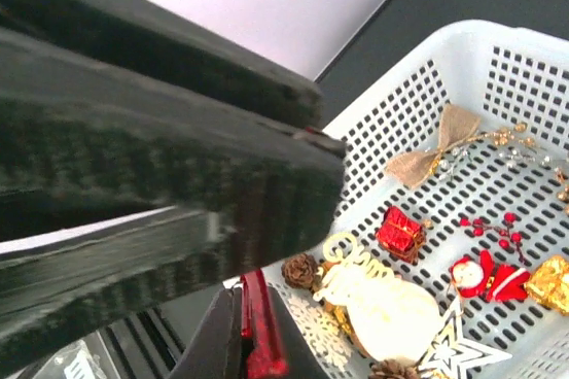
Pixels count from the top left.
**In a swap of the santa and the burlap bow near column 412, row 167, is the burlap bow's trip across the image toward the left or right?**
Right.

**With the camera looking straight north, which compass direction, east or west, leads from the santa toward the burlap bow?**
West.

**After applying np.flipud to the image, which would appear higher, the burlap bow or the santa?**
The santa.

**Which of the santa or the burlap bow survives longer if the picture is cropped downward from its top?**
The santa.

